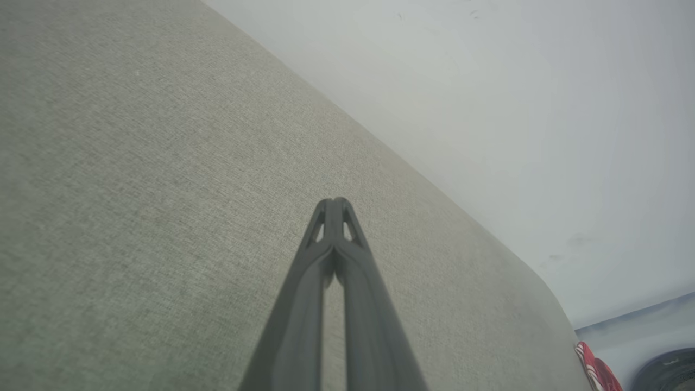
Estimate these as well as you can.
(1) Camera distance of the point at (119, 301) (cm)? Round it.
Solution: 13 cm
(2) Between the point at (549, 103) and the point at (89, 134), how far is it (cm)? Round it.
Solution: 74 cm
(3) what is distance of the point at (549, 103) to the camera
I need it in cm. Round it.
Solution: 57 cm
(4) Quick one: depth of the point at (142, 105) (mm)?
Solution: 194 mm
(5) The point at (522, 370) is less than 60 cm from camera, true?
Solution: yes
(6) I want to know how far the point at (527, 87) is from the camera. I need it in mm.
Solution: 554 mm
